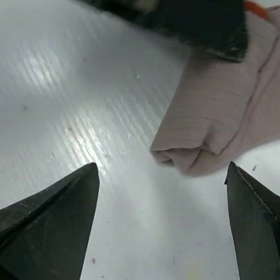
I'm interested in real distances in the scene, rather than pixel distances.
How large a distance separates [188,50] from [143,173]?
84mm

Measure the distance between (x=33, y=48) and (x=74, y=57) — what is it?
1.17 inches

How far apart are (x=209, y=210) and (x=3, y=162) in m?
0.14

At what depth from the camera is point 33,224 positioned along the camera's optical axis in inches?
3.39

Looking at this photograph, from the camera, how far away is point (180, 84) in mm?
200

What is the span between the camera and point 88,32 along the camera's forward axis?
221 mm

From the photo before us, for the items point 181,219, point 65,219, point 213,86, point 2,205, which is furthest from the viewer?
point 2,205

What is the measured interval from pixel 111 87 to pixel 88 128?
0.03m

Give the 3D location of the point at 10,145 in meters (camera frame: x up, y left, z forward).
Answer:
(-0.003, 0.085, 0.227)

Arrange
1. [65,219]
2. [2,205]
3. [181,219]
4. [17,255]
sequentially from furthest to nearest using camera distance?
[2,205]
[181,219]
[65,219]
[17,255]

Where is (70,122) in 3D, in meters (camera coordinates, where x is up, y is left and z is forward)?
(0.011, 0.045, 0.221)

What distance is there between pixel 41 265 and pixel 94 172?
58mm

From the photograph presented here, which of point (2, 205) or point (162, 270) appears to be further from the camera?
point (2, 205)

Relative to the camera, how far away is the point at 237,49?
17.0 centimetres

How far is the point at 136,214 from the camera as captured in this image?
21.0cm

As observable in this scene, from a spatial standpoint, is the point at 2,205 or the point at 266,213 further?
the point at 2,205

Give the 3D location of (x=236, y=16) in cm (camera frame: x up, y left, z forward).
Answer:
(6.1, -4.7, 15.8)

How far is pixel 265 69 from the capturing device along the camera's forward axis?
0.20 metres

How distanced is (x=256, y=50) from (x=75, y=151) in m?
0.13

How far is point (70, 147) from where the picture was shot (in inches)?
8.66

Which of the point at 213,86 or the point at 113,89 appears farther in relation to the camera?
the point at 113,89

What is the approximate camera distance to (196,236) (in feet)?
0.67

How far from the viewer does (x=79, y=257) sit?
4.97 inches
